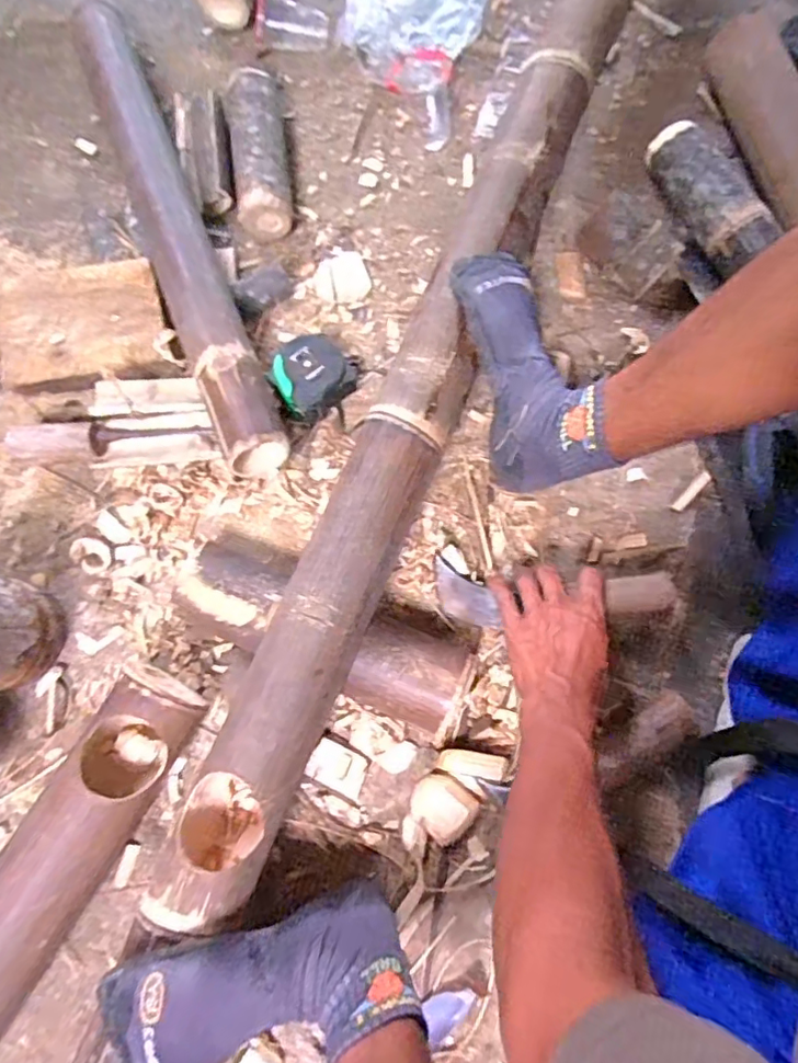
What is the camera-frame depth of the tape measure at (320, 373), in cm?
66.1
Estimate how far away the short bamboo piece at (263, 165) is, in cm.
72.1
